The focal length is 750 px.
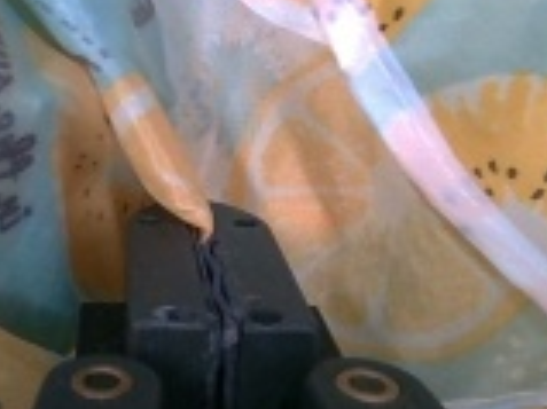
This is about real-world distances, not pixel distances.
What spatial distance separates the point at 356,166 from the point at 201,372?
0.063 meters

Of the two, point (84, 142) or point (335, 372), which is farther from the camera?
point (84, 142)

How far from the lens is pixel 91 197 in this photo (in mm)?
106

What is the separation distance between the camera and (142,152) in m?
0.103

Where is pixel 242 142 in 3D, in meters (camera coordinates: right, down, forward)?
(-0.006, -0.011, 0.129)

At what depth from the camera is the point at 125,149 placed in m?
0.106

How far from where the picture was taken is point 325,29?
12.8cm

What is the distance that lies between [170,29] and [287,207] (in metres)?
0.036

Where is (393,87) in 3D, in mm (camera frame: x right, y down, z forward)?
(18, -19, 125)

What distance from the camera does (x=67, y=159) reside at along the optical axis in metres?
0.099

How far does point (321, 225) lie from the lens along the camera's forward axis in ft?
0.437

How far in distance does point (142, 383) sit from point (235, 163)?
0.066 meters

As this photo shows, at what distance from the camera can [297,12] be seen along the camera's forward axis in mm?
127

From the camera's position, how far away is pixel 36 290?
9.9 centimetres

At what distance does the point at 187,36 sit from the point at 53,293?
49 millimetres
